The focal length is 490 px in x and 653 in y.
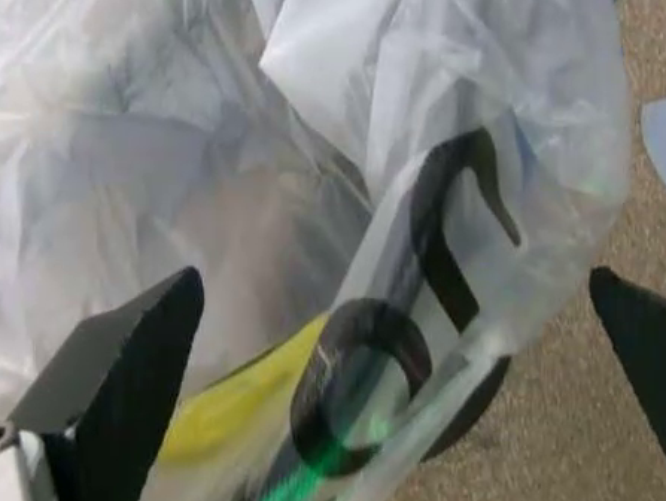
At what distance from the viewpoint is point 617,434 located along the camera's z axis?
0.915 ft

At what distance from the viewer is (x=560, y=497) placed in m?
0.285

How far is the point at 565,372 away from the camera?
0.977 ft

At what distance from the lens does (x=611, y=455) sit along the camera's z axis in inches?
10.95

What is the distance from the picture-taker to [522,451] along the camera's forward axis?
0.985 feet

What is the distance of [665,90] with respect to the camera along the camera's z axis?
0.307m

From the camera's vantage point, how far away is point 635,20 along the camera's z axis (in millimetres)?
325

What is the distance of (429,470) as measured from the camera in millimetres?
324

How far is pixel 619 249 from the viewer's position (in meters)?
0.303
